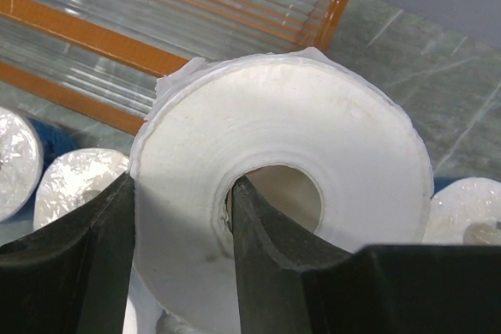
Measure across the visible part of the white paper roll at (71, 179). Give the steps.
Real size: about 8.5 cm
Opposite edges: (35, 200), (120, 153)
Apparent size = sqrt((120 - 35)^2 + (200 - 153)^2) = 97 px
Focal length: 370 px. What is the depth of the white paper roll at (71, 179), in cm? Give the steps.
Depth = focal length * real size / apparent size = 370 * 8.5 / 97 = 32.4 cm
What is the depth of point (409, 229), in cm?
13.3
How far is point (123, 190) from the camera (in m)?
0.117
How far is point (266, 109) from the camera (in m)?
0.125
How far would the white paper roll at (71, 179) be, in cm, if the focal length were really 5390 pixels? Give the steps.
Depth = focal length * real size / apparent size = 5390 * 8.5 / 97 = 472.3 cm
